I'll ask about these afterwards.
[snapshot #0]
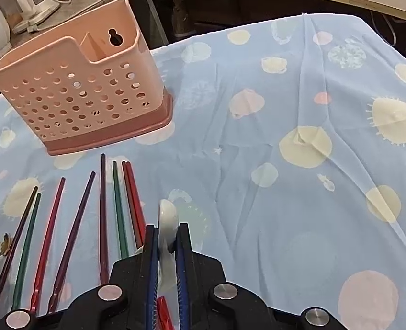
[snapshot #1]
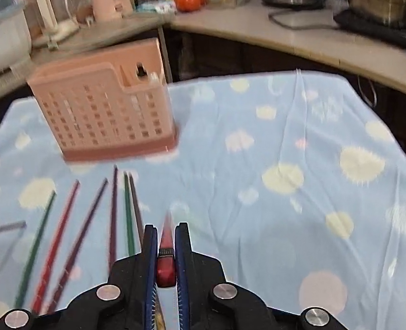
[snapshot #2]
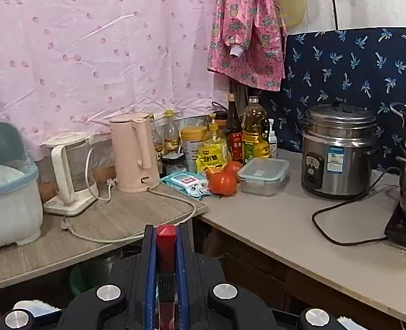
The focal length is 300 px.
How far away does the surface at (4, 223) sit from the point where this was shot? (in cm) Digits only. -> 60.0
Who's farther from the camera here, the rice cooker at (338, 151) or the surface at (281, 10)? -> surface at (281, 10)
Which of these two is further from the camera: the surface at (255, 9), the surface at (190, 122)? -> surface at (190, 122)
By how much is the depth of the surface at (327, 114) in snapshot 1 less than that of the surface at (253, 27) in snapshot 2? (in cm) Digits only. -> 66.5
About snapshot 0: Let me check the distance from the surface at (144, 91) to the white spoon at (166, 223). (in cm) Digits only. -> 22.5
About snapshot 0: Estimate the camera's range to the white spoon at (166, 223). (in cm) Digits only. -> 12.3
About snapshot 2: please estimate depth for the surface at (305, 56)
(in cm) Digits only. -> 109.4
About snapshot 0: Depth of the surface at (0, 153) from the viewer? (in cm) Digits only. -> 41.9
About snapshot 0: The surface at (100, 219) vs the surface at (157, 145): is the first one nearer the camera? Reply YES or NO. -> YES
